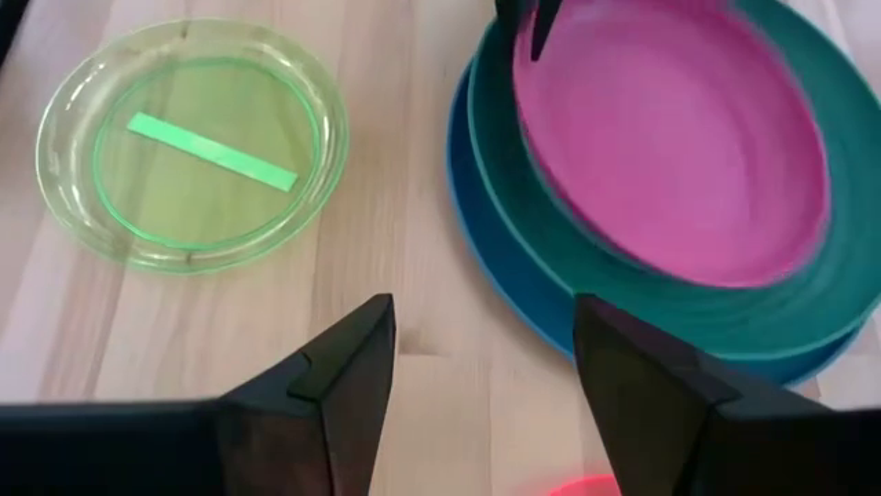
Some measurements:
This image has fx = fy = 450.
Query: How much should the hand move in the plane at right angles to the fingers to point right at the lime plate @ (193, 145), in cm? Format: JSON Use signs: + is right and up.
Result: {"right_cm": -15.0, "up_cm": 2.2}
Query: Along the gripper's pointing direction, would the blue plate @ (496, 283) lie beyond a 20 centimetres advance? Format: JSON
Result: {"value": false}
Query: tcp to the lime plate @ (193, 145) along the approach axis, how far
Use cm. Format: JSON
Result: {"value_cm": 15.8}
Query: Give the horizontal offset in the image from the fingertips to the blue plate @ (496, 283). Use cm. Format: JSON Positive means right.
Result: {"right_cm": 1.7}
